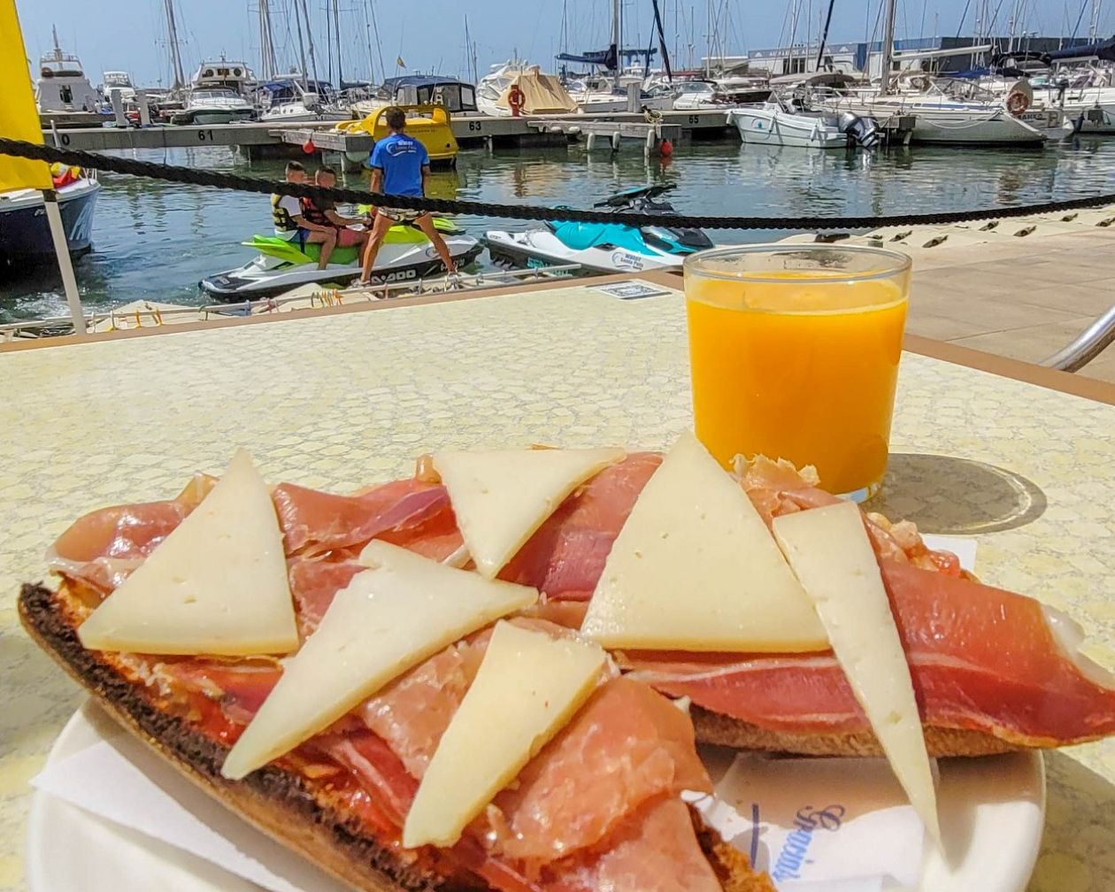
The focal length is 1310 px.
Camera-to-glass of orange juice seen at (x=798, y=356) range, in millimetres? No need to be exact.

460 mm.

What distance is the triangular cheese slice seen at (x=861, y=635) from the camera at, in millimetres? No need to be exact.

302 mm.

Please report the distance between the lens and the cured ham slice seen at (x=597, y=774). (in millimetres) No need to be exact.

284 mm.

